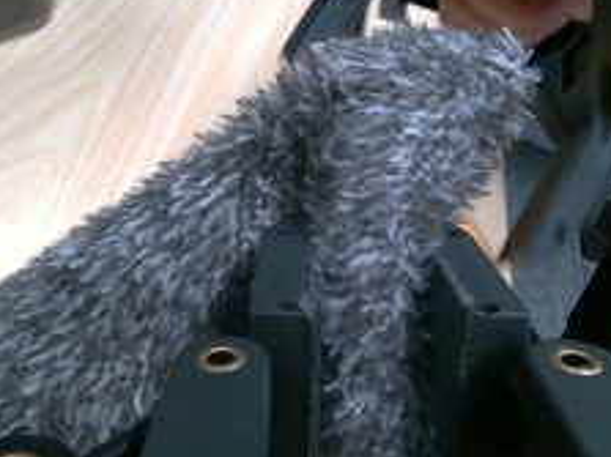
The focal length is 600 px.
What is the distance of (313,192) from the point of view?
0.104 meters

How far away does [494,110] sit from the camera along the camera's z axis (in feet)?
0.353

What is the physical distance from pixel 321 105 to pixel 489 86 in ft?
0.101

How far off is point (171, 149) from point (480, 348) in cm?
24.9

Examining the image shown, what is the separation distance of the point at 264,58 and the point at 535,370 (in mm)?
332

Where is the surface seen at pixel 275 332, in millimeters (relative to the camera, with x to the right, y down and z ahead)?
(-4, 14, 78)

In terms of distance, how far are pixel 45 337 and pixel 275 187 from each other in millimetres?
46

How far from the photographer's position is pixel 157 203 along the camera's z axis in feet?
0.327

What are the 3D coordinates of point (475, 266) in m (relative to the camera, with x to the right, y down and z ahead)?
(0.025, 0.006, 0.088)

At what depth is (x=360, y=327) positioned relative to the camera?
86 millimetres

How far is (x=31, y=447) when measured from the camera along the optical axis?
62mm

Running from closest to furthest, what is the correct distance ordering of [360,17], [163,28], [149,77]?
[360,17] < [149,77] < [163,28]

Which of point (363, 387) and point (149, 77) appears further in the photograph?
point (149, 77)

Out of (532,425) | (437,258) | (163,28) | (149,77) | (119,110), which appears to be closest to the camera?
(532,425)

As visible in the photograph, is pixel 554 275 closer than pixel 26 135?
No

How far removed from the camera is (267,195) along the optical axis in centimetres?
10.8

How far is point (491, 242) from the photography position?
12.36 inches

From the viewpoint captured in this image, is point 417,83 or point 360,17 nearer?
point 417,83

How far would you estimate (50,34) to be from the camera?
1.101 feet

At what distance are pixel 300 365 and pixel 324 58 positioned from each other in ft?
0.198

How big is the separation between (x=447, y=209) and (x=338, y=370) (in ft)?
0.111

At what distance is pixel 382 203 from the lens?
0.092m

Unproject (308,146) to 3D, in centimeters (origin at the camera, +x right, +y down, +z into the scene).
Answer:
(0.1, -1.5, 10.8)
